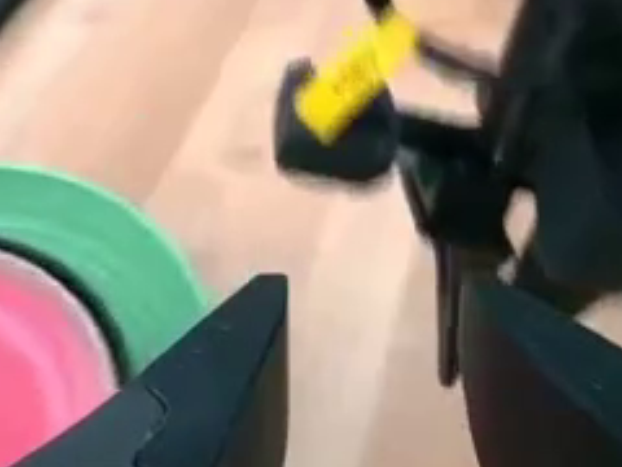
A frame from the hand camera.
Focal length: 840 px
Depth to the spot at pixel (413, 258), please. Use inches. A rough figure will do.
It's 16 in away.
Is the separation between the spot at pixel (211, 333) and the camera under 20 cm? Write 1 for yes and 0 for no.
1
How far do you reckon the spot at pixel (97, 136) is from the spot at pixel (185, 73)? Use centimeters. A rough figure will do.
About 7 cm apart.
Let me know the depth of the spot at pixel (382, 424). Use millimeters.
Close to 359 mm.
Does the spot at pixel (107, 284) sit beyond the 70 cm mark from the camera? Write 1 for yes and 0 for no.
0
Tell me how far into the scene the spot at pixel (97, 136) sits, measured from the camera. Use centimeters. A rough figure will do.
Roughly 48 cm from the viewpoint.
